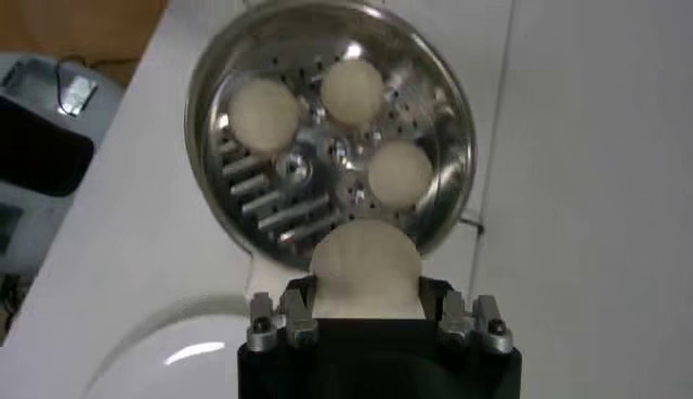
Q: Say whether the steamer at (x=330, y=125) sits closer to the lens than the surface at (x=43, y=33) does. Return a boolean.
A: true
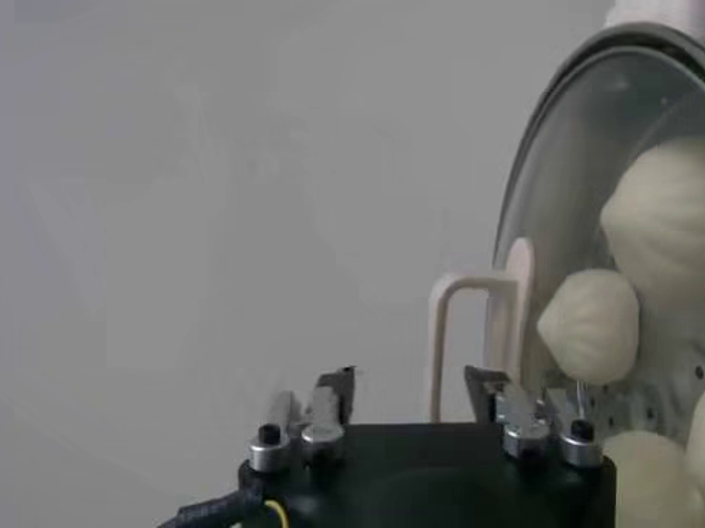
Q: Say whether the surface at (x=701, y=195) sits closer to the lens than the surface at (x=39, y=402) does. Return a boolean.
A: true
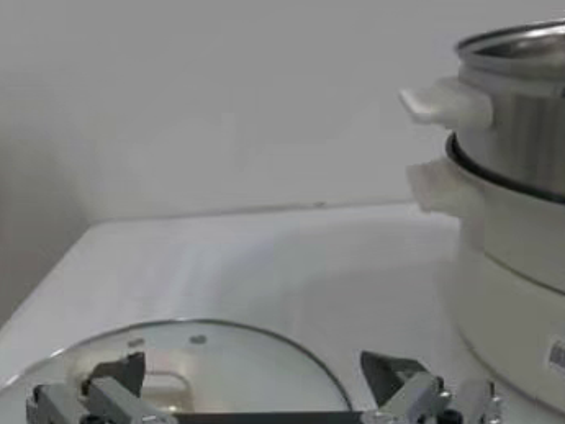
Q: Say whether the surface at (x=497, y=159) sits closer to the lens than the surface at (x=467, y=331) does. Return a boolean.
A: true
